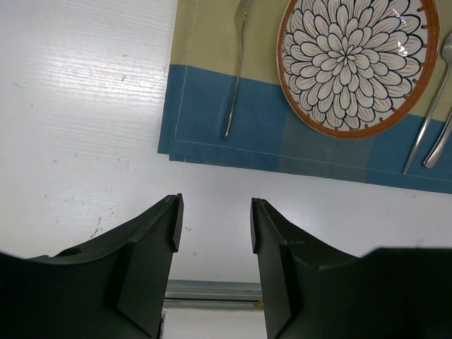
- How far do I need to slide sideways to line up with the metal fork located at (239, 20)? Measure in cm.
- 1.9 centimeters right
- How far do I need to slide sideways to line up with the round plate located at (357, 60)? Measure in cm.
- 17.2 centimeters right
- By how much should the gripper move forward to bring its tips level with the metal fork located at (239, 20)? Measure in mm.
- around 263 millimeters
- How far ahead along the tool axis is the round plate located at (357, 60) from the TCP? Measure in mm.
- around 255 millimeters
